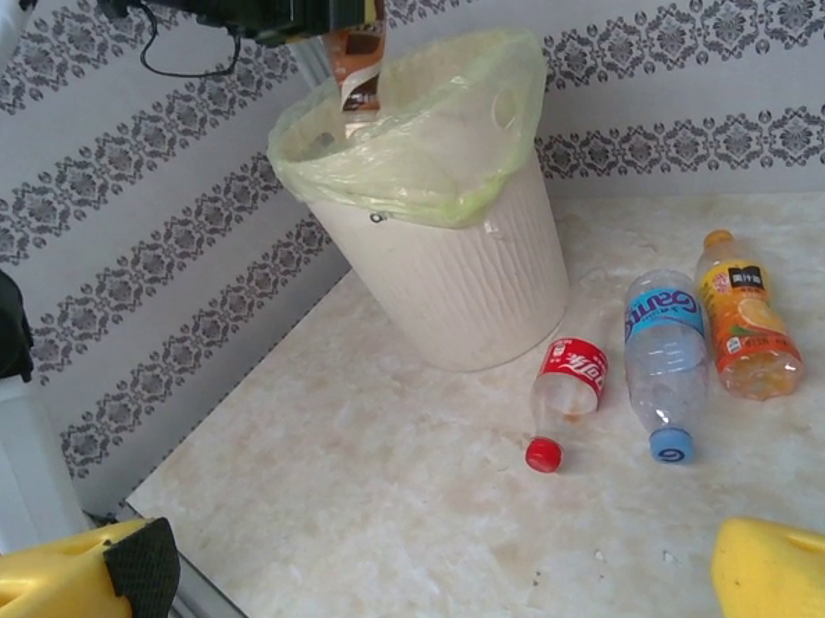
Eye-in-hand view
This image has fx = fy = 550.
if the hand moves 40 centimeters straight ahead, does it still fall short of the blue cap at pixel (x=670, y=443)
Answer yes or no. no
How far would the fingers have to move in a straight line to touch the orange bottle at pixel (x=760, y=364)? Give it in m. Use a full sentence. From the end effector fingertips to the orange bottle at pixel (x=760, y=364) it is 0.429 meters.
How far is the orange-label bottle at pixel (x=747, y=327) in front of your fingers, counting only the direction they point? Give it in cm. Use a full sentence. To be level with the orange-label bottle at pixel (x=747, y=327), the gripper must still advance 34.3 centimeters.
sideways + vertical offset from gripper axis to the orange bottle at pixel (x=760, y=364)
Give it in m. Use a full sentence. The in-plane displacement from the gripper axis to the orange bottle at pixel (x=760, y=364) amounts to 0.258 meters right and 0.136 meters down.
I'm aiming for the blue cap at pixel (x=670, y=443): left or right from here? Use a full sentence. In the photo, the blue cap at pixel (x=670, y=443) is found to the right of the gripper.
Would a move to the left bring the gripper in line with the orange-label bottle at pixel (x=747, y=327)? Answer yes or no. no
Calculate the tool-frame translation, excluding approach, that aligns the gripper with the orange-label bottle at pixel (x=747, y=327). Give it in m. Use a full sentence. The sideways and vertical offset from the gripper's axis to the orange-label bottle at pixel (x=747, y=327) is 0.258 meters right and 0.116 meters down.
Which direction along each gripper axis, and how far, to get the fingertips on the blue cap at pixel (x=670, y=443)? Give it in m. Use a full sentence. Using the gripper's own axes, the move from the fingertips to the blue cap at pixel (x=670, y=443) is 0.180 meters right, 0.187 meters down and 0.279 meters forward.
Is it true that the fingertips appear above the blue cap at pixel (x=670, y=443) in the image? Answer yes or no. No.
